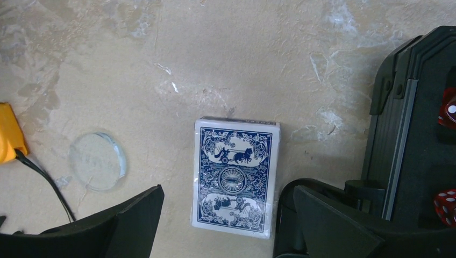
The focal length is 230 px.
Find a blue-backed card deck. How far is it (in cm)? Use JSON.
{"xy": [236, 143], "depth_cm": 17.7}
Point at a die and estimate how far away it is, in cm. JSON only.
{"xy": [445, 197], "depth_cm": 13.6}
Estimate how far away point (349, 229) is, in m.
0.08
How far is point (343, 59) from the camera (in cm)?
17.2
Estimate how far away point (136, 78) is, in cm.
20.6
